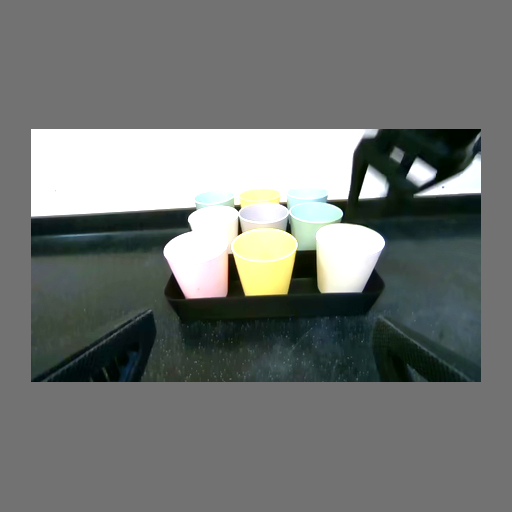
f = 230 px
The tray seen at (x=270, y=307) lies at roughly 27.6 centimetres from the camera.
